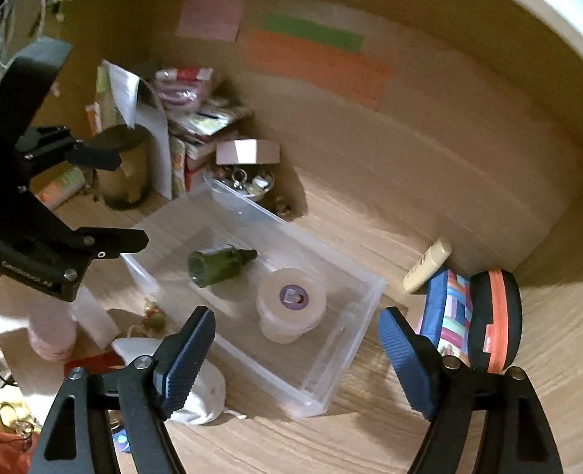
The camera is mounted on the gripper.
Say the depth of the point at (452,211).
[A] 540 mm
[B] 310 mm
[C] 178 mm
[D] 102 mm
Answer:
B
The point at (149,289) is how far from the camera?
[A] 134 mm
[B] 239 mm
Answer:
B
Please estimate how far the point at (432,264) lies from the point at (149,289).
[A] 133 mm
[B] 592 mm
[C] 219 mm
[D] 360 mm
Answer:
D
Which is the more distant of the point at (348,222) and the point at (419,112)?
[A] the point at (419,112)
[B] the point at (348,222)
Answer:
B
Can you measure the point at (452,211) to the point at (419,112)?
[A] 148 mm
[B] 72 mm
[C] 36 mm
Answer:
A
Say whether the point at (432,264) is located less than 800 mm from the camera that shot this.
[A] Yes
[B] No
Answer:
A
